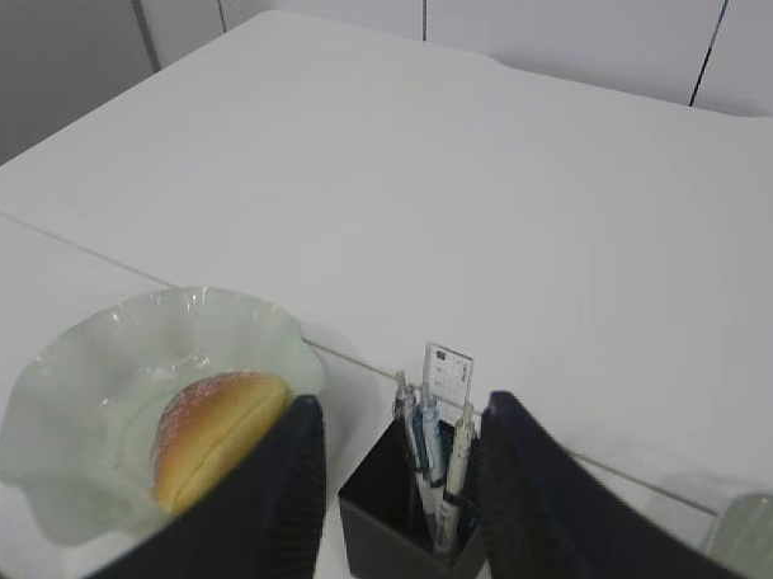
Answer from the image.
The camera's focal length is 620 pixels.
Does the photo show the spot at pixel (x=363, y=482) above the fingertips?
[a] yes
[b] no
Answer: b
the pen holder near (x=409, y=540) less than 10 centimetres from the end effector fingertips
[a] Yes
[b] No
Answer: b
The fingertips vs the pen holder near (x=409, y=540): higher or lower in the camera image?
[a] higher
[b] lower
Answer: a
